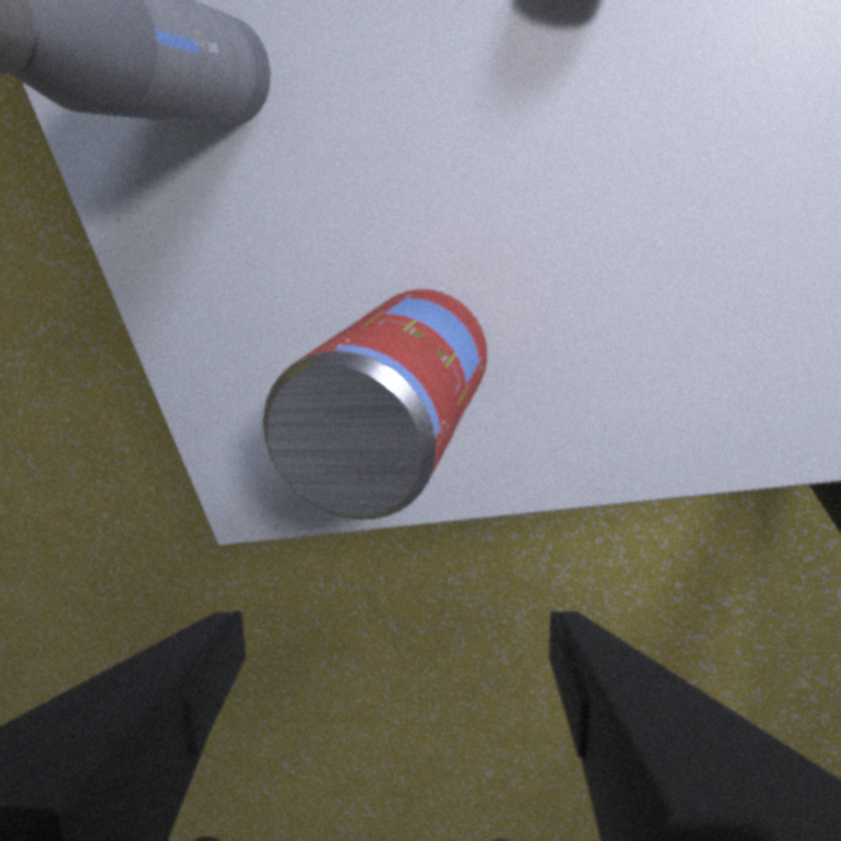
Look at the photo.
The axial distance from the jaws to the can at 376,404 is 8 centimetres.
Relative to my fingers, the can at 376,404 is on my left.
To center on the bottle at 137,59, the arm must translate left.
Relative to where the gripper currently aims, the spot at 478,62 lies 3 centimetres right and 17 centimetres up.
Aligning the claw with the spot at 68,143 in the tool frame takes 19 centimetres left and 15 centimetres up.
Aiming the tool tip at the spot at 293,129 without moving forward requires 6 centimetres left and 15 centimetres up.
The axial distance from the jaws to the bottle at 137,59 is 10 centimetres.
